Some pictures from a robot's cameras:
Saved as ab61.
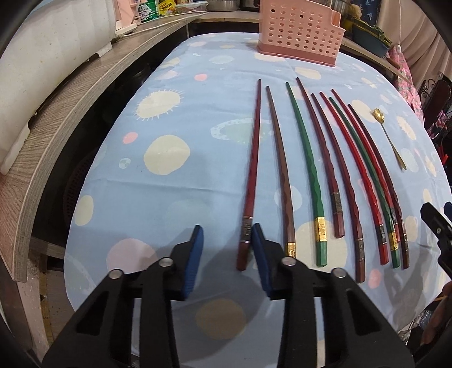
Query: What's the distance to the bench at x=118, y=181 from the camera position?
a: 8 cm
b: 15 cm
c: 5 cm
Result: b
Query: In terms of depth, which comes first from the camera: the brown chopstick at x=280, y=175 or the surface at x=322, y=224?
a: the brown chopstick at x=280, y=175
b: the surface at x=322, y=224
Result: b
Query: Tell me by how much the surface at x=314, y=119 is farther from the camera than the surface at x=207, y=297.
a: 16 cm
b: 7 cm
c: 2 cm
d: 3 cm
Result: b
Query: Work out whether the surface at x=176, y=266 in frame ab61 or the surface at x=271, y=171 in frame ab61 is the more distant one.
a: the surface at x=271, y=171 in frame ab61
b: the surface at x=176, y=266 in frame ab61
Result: a
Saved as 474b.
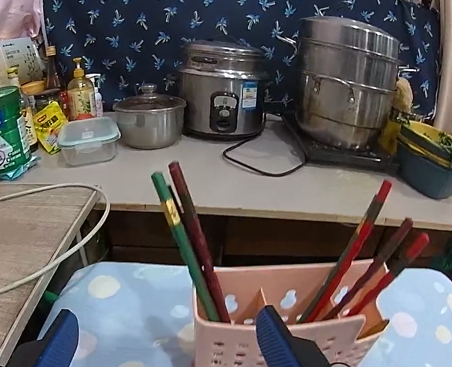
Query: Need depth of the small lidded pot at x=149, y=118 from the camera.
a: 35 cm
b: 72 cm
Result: b
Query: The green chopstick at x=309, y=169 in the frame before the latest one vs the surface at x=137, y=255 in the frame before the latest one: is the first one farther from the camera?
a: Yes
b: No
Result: a
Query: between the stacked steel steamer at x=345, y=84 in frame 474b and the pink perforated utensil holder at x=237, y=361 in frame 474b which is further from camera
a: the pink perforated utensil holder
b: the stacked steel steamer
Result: b
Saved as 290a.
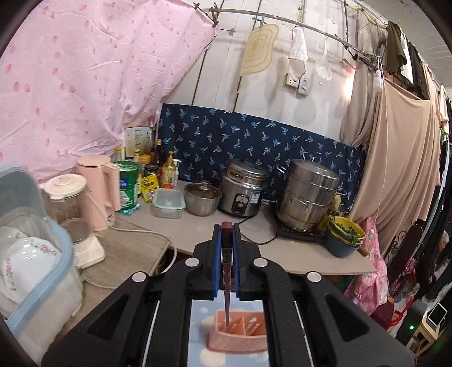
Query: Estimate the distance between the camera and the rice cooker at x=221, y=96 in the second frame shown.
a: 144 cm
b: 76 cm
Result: b
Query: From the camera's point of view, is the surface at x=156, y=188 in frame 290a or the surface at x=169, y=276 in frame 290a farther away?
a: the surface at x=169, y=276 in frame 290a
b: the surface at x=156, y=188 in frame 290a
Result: b
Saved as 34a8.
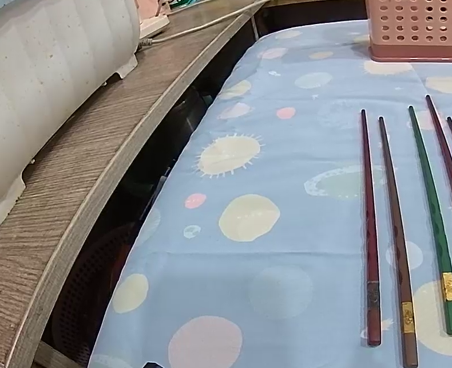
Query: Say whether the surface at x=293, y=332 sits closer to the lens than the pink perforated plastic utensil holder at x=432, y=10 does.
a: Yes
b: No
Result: a
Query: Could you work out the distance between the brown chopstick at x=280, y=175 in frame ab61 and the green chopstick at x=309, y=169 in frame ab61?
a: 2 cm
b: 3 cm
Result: b
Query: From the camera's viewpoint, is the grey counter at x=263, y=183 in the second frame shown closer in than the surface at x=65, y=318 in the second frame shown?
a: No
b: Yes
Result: a
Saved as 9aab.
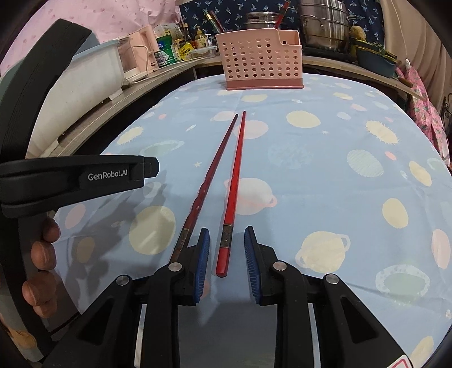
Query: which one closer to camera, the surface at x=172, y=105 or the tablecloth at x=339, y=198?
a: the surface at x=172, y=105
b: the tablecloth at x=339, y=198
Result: b
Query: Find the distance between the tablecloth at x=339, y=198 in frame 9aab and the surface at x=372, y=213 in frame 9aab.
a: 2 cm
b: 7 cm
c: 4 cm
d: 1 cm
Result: c
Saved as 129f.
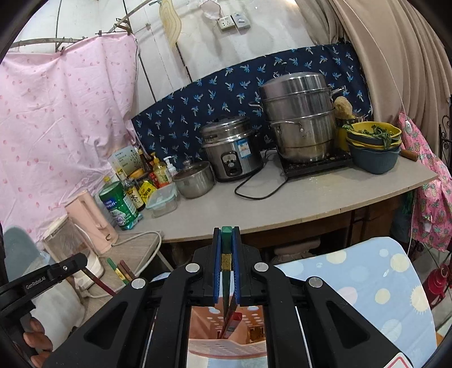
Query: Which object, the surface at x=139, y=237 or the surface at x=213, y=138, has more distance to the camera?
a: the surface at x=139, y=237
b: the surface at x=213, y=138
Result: b
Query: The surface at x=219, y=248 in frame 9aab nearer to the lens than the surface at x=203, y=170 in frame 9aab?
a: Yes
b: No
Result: a
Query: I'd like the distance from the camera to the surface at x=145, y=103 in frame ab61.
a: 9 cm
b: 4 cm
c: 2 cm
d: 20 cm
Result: d
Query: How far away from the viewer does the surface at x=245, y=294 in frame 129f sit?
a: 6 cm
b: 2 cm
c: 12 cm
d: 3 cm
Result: a
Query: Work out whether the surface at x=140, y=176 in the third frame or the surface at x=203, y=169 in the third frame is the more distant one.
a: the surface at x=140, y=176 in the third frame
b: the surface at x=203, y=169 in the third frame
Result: b
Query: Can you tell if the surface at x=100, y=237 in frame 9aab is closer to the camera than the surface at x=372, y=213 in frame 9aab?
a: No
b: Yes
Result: a
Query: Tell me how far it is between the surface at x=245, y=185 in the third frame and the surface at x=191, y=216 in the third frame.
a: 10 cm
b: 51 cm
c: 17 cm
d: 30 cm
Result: d
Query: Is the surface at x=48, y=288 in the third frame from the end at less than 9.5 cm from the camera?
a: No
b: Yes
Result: a
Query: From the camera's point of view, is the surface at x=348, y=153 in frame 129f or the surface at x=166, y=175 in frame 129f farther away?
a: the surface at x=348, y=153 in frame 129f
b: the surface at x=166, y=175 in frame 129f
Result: b
